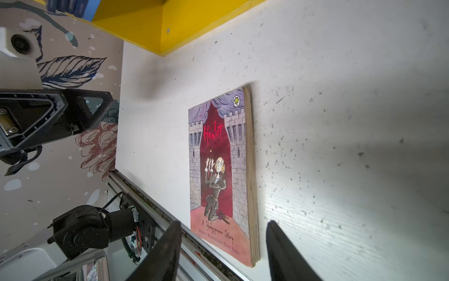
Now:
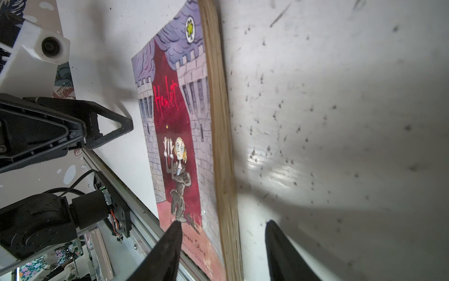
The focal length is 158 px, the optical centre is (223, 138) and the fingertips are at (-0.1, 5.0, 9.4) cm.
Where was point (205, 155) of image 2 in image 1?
[240, 165]
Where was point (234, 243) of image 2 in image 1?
[255, 225]
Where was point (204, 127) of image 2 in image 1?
[241, 148]
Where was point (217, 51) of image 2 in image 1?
[249, 111]
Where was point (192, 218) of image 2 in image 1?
[224, 213]
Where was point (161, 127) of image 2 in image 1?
[205, 151]
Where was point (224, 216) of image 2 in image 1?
[250, 205]
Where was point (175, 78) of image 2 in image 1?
[222, 122]
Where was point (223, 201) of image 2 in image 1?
[250, 194]
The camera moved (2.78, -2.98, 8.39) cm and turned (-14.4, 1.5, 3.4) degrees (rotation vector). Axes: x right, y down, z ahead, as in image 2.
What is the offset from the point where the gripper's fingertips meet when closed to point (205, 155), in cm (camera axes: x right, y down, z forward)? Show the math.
Same point in image 1: (240, 165)
Lens distortion: small
Without the rotation = (240, 165) rotated by (14.4, -1.5, -3.4) degrees = (236, 124)
Shift in x = 236 - 205 = 31 px
Pixels from centre = 236 - 223 = 13 px
Depth = (focal length * move right - pixels from centre * move ahead) / shift = (158 * 2.78 - 13 * 8.39) / 31 = (439.24 - 109.07) / 31 = 330.17 / 31 = 10.7 cm
Right of the camera = (x - centre x) * depth / focal length = (205 - 223) * 10.7 / 158 = -1.2 cm
Down from the camera = (y - centre y) * depth / focal length = (155 - 138) * 10.7 / 158 = 1.2 cm
From the fingertips = (right, down, depth) - fingertips = (-1.2, 1.2, 10.7) - (-0.1, 5.0, 9.4) = (-1.1, -3.8, 1.3) cm
Between the fingers? no
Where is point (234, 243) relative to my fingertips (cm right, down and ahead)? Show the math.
Same point in image 1: (255, 225)
Lens distortion: small
Without the rotation = (255, 225) rotated by (14.4, -1.5, -3.4) degrees = (251, 177)
Shift in y = 177 - 243 = -66 px
Pixels from centre = 177 - 138 = 39 px
Depth = (focal length * move down - pixels from centre * move ahead) / shift = (158 * (-2.98) - 39 * 8.39) / (-66) = (-470.84 - 327.21) / (-66) = -798.05 / (-66) = 12.1 cm
Right of the camera ≈ 0.9 cm
Down from the camera ≈ 7.5 cm
From the fingertips = (right, down, depth) - fingertips = (0.9, 7.5, 12.1) - (-0.1, 5.0, 9.4) = (1.0, 2.5, 2.7) cm
Between the fingers? no
